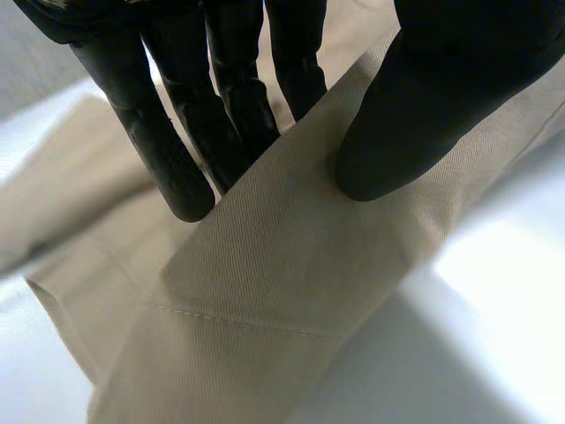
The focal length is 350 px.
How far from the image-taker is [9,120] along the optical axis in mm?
606

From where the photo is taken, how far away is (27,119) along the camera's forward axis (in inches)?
22.93

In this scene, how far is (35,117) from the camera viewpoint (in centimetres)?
57.8

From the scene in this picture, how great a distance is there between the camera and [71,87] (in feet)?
2.117

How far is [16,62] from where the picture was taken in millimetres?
601

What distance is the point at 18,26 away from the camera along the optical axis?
0.578 metres

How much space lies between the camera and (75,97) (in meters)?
0.594

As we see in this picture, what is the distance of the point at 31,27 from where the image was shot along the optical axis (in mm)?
588
